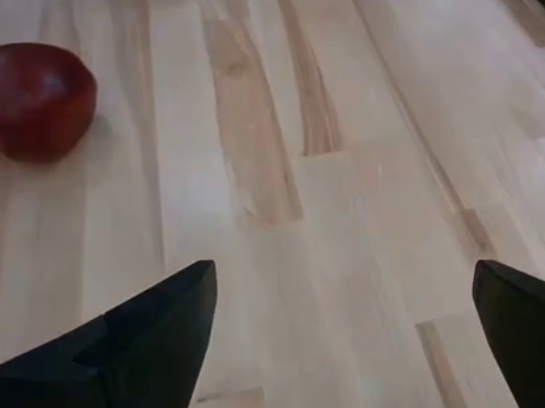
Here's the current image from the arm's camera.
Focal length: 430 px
Prompt: am i right that the surface at (307,37) is further from camera than the surface at (131,399)
Response: yes

Prompt: am i right that the surface at (317,278) is further from camera than the surface at (528,20)
Response: no

Prompt: am i right that the surface at (175,252) is further from camera than the surface at (334,91)
Response: no

Prompt: Compute the depth of the surface at (374,270) in camera coordinates.
Response: 9.8in

Prompt: Compute the norm of the vector from the surface at (334,91) to the surface at (528,20).
Response: 8.4in

Prompt: How far from the surface at (175,252) is the surface at (374,270)?
Response: 4.7in

